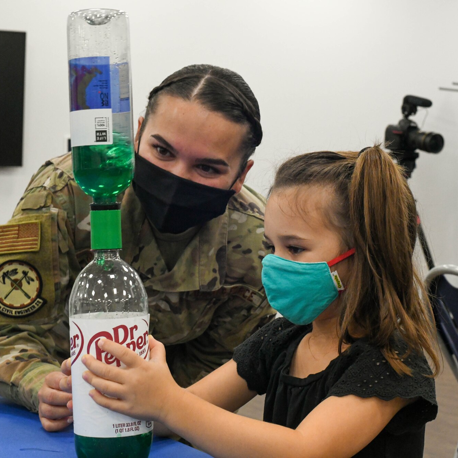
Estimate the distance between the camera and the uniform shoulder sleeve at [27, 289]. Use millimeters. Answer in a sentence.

The camera is separated from the uniform shoulder sleeve at [27, 289] by 1326 mm.

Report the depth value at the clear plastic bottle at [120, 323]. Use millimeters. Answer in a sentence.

Relative to the camera, the clear plastic bottle at [120, 323] sits at a depth of 973 mm.

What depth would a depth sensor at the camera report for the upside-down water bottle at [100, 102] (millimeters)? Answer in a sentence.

The upside-down water bottle at [100, 102] has a depth from the camera of 1012 mm.

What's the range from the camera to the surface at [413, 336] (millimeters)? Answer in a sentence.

Relative to the camera, the surface at [413, 336] sits at a depth of 1140 mm.

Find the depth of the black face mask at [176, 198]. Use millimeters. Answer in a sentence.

The camera is separated from the black face mask at [176, 198] by 1382 mm.

